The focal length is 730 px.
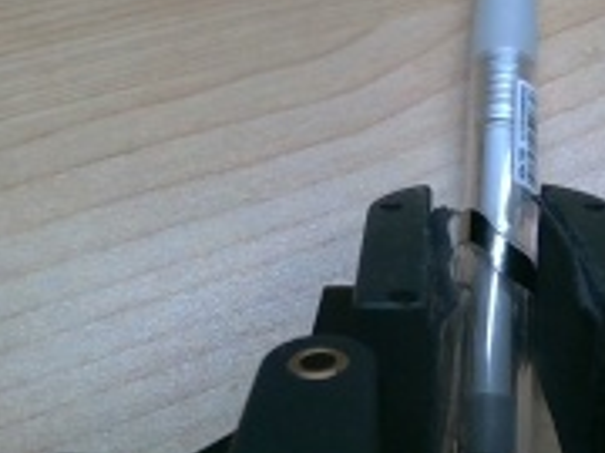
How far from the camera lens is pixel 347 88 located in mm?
134

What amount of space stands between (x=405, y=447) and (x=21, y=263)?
0.076 meters

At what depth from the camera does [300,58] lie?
0.454 feet

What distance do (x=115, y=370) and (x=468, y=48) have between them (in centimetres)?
8.3

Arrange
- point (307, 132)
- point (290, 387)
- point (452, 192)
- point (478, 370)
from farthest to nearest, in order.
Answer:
point (307, 132), point (452, 192), point (478, 370), point (290, 387)

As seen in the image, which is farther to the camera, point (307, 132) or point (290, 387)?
point (307, 132)

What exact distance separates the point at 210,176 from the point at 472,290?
0.054m

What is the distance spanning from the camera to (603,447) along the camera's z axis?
7.2 cm

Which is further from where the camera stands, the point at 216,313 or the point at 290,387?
the point at 216,313

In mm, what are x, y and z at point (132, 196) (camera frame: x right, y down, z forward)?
(-28, -5, 129)

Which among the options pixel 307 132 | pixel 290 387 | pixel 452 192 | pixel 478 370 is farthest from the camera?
pixel 307 132

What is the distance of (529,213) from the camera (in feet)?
0.315

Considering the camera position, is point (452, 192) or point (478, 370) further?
point (452, 192)

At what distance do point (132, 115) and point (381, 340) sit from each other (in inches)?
3.16

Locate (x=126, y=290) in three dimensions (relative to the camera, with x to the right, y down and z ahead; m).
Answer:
(-0.027, 0.010, 0.121)

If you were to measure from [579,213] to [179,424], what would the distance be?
64mm

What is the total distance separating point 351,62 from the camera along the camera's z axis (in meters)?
0.137

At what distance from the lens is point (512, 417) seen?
86 mm

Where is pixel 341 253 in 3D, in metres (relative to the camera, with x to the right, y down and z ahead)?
(0.007, 0.004, 0.119)

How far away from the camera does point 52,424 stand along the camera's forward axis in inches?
4.42

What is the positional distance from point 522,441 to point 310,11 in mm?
93

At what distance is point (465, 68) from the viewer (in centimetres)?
13.2

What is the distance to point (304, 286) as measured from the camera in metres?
0.117
